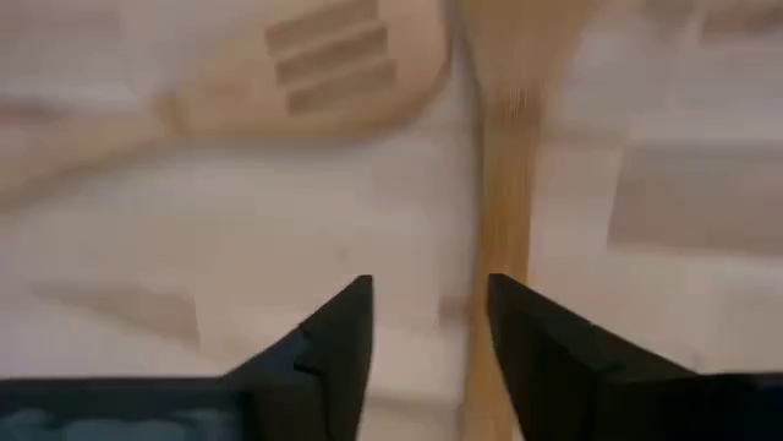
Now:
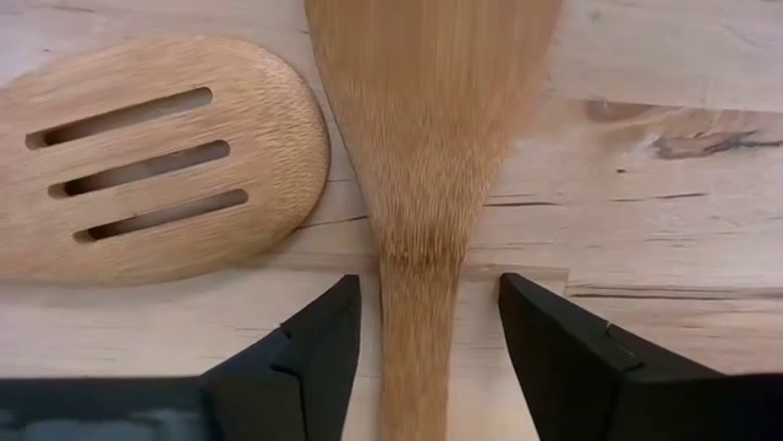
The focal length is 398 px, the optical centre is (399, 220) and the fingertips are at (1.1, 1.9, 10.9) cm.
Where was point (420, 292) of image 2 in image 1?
[513, 144]
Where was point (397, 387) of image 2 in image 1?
[492, 226]
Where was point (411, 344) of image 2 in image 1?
[505, 189]
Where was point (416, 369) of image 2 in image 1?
[507, 211]
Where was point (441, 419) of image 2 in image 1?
[526, 252]
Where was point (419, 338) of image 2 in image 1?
[510, 184]
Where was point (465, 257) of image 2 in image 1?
[546, 118]
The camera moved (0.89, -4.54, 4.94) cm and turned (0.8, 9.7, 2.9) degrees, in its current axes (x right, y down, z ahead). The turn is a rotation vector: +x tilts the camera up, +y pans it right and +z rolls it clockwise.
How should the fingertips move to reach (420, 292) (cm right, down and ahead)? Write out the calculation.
In image 1: (513, 144)
Lens distortion: small
Corrected for the turn = (513, 144) rotated by (-0.8, -9.7, -2.9) degrees = (439, 148)
Disparity in y = 148 - 292 = -144 px
Pixels from centre = 148 - 220 = -72 px
Depth = (focal length × move down - pixels from centre × move ahead) / disparity = (398 × (-4.54) - (-72) × 4.94) / (-144) = (-1806.92 - (-355.68)) / (-144) = -1451.24 / (-144) = 10.1 cm
Right of the camera = (x - centre x) × depth / focal length = (420 - 399) × 10.1 / 398 = 0.5 cm
Down from the camera = (y - centre y) × depth / focal length = (292 - 220) × 10.1 / 398 = 1.8 cm
From the fingertips = (right, down, depth) - fingertips = (0.5, 1.8, 10.1) - (1.1, 1.9, 10.9) = (-0.6, -0.1, -0.8) cm
Between the fingers? yes
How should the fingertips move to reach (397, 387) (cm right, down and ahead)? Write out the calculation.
In image 1: (492, 226)
Lens distortion: small
Corrected for the turn = (492, 226) rotated by (-0.8, -9.7, -2.9) degrees = (423, 228)
Disparity in y = 228 - 387 = -159 px
Pixels from centre = 228 - 220 = 8 px
Depth = (focal length × move down - pixels from centre × move ahead) / disparity = (398 × (-4.54) - 8 × 4.94) / (-159) = (-1806.92 - 39.52) / (-159) = -1846.44 / (-159) = 11.6 cm
Right of the camera = (x - centre x) × depth / focal length = (397 - 399) × 11.6 / 398 = -0.1 cm
Down from the camera = (y - centre y) × depth / focal length = (387 - 220) × 11.6 / 398 = 4.9 cm
From the fingertips = (right, down, depth) - fingertips = (-0.1, 4.9, 11.6) - (1.1, 1.9, 10.9) = (-1.2, 3.0, 0.7) cm
Between the fingers? no
